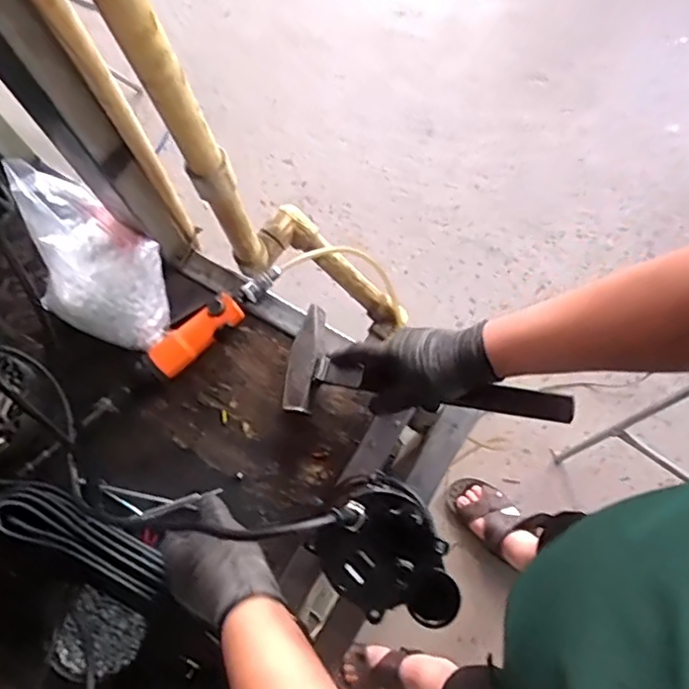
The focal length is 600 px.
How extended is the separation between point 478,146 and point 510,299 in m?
0.487

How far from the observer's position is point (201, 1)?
6.001 feet

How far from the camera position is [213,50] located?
1728 mm

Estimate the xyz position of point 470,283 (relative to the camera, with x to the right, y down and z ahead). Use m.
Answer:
(0.335, -0.163, 1.609)

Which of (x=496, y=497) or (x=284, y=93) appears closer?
(x=496, y=497)

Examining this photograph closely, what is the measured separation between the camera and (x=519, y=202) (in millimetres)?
1671

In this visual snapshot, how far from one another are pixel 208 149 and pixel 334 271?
0.326m

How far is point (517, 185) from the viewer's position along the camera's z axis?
1.699m

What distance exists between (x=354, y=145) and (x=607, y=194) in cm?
72.0

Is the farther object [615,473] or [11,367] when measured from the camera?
[615,473]

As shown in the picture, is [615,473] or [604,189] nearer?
[615,473]

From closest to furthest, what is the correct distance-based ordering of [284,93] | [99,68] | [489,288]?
1. [99,68]
2. [489,288]
3. [284,93]

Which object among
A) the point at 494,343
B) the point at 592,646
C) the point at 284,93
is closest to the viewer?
the point at 592,646

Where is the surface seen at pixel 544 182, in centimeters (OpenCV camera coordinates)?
(55.9, -45.4, 168.8)

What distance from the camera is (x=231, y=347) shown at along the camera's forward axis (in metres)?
0.732

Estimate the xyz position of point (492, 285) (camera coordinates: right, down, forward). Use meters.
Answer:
(0.394, -0.157, 1.604)

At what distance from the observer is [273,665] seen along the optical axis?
42.4cm

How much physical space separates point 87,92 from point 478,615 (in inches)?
52.83

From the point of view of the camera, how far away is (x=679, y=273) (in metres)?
0.436

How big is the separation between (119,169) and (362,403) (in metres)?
0.360

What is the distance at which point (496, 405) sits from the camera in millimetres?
617

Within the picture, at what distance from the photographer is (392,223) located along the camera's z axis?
1.659 meters

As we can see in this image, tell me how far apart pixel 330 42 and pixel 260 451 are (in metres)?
1.574
